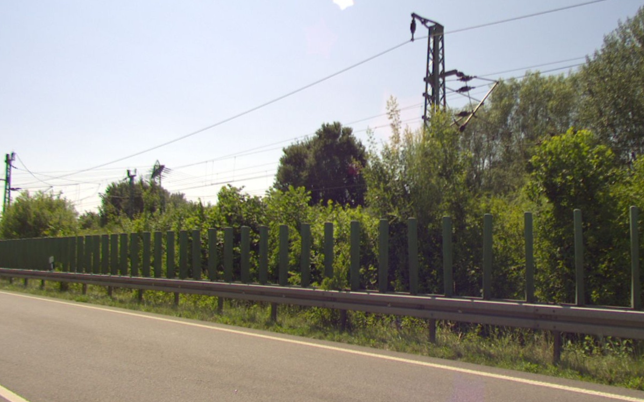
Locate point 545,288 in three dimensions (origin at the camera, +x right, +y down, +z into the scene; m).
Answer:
(4.15, 1.57, 9.55)

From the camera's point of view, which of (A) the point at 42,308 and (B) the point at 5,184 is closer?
(A) the point at 42,308

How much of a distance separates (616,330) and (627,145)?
34672 millimetres

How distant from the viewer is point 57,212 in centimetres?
3196

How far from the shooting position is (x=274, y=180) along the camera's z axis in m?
60.5

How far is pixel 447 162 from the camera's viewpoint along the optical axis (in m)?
11.8

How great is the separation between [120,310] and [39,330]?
312 centimetres

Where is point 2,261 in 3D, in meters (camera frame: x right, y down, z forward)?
(-13.98, 2.67, 24.91)

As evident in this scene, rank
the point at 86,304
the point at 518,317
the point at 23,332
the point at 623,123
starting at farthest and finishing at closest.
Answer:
the point at 623,123 > the point at 86,304 > the point at 23,332 > the point at 518,317

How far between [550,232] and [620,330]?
12.7 feet

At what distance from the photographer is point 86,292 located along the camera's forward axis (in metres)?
18.1

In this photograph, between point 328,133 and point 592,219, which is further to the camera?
point 328,133

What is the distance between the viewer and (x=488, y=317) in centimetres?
707

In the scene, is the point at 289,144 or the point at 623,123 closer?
the point at 623,123

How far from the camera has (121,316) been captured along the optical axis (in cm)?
1214

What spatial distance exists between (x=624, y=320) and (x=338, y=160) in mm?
52669

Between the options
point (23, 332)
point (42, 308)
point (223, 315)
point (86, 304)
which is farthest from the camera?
point (86, 304)

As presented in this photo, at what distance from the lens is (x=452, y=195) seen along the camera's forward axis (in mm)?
11703

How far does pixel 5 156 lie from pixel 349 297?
60596 millimetres

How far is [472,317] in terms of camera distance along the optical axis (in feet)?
23.6

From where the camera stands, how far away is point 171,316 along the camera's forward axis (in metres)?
12.4

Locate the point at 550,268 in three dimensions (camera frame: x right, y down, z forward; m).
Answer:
(4.06, 1.17, 9.13)

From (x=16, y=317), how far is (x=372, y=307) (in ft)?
27.9
